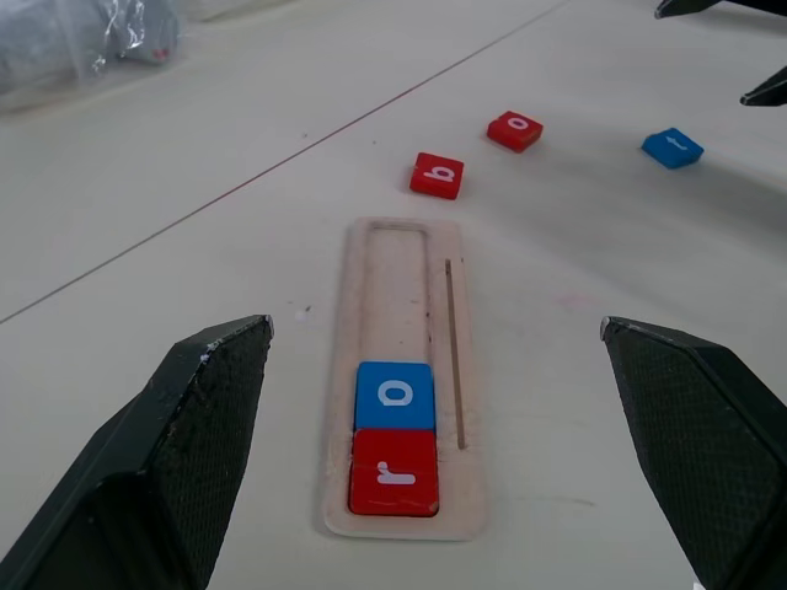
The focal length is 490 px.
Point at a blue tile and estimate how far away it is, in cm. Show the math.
Pixel: (672, 146)
Opposite edges: (651, 134), (692, 163)
Span in pixels = √((692 − 651)² + (163 − 134)²) = 50 px
True span ≈ 3.4 cm
Distance from the camera = focal length × true span / span in pixels = 490 × 3.4 / 50 = 33.3 cm
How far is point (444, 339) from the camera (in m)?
0.21
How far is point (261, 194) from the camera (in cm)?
26.5
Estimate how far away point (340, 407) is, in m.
0.18
